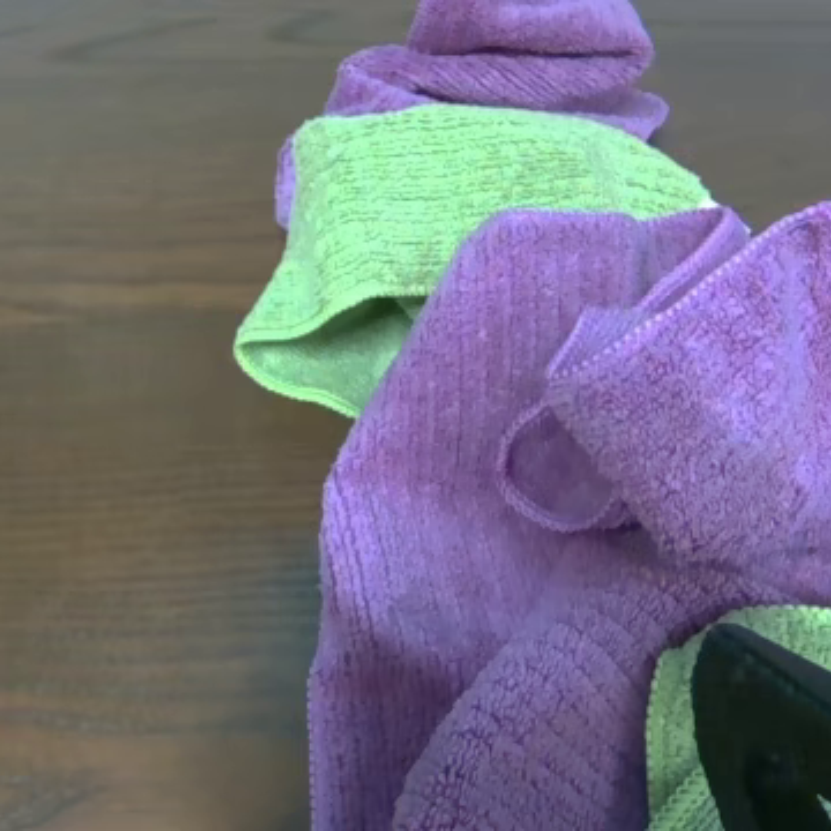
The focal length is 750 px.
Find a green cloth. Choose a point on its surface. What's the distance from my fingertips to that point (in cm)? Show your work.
Where the fingertips would meet: pixel (319, 687), depth ≈ 9.5 cm
Green cloth: pixel (412, 171), depth ≈ 26.3 cm
Ahead = object depth - fingertip depth = 26.3 - 9.5 = 16.8 cm
Right of the fingertips ≈ 3.2 cm
Down from the fingertips ≈ -11.9 cm
Distance = sqrt(ahead^2 + right^2 + down^2) = sqrt(16.8^2 + 3.2^2 + (-11.9)^2) = 20.8 cm
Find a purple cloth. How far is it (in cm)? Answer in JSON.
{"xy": [617, 474], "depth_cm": 18.4}
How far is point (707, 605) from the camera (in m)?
0.18
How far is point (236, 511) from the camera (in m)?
0.25
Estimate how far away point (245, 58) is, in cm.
45.1
